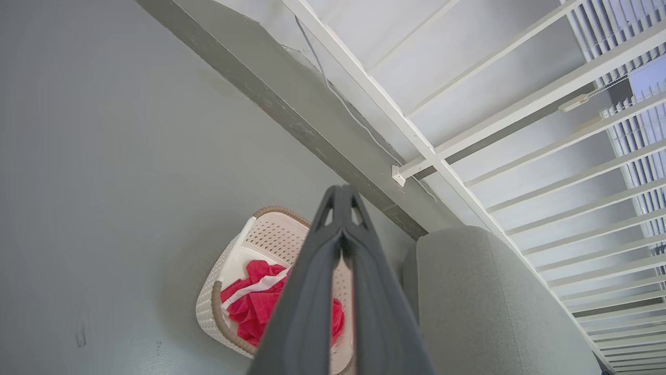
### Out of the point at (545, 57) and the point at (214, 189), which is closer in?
The point at (214, 189).

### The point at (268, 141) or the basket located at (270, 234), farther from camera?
The point at (268, 141).

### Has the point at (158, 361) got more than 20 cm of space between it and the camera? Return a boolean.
True

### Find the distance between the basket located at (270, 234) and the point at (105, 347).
29.1 cm.

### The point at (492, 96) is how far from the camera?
86.8 cm.

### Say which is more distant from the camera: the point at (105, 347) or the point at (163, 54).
The point at (163, 54).

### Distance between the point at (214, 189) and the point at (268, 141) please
22.9 cm.

